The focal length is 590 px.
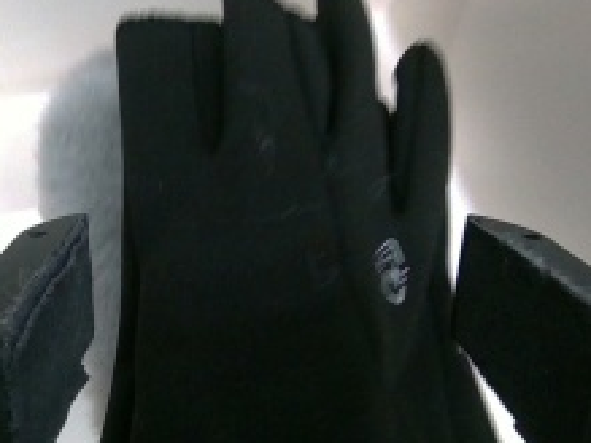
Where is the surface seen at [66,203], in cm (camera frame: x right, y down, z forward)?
(-8.6, -0.7, 21.1)

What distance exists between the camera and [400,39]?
25.2 centimetres

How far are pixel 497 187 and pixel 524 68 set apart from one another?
57 millimetres

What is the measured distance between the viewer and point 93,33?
212mm

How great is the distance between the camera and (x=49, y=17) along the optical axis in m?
0.20

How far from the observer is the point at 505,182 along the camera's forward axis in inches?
9.59

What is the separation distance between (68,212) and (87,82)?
0.05 meters

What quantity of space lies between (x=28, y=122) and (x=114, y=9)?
0.06 m

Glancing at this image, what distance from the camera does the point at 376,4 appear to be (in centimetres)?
25.5

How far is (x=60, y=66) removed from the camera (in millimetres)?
218

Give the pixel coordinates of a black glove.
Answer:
[260,301]

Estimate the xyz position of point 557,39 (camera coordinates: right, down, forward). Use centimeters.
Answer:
(11.1, -7.8, 26.6)

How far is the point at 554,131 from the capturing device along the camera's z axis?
25.4 centimetres

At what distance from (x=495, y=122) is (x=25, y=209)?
0.19m

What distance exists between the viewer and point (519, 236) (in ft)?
0.31
